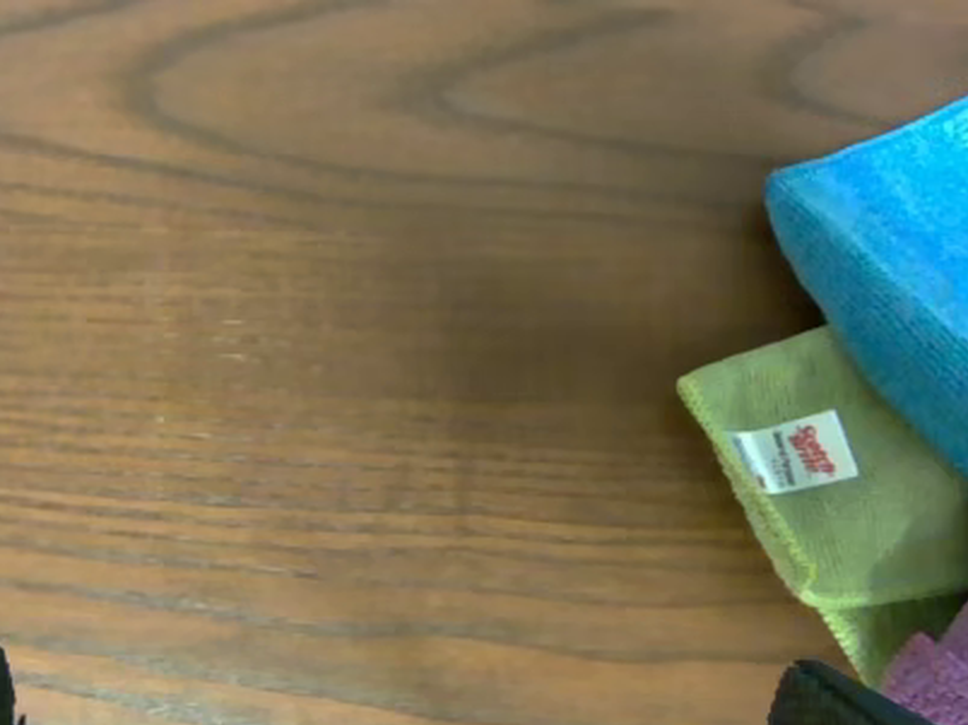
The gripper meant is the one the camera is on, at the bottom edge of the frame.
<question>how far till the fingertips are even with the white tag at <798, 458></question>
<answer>~14.1 centimetres</answer>
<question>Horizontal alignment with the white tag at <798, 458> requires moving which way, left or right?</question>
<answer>Right</answer>
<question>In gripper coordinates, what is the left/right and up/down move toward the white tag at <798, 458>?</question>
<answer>12.4 centimetres to the right; 3.5 centimetres down</answer>
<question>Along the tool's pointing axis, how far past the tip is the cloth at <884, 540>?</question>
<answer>~12.7 centimetres</answer>
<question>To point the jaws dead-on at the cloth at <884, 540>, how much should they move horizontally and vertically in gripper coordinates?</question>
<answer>14.8 centimetres to the right; 5.6 centimetres down</answer>
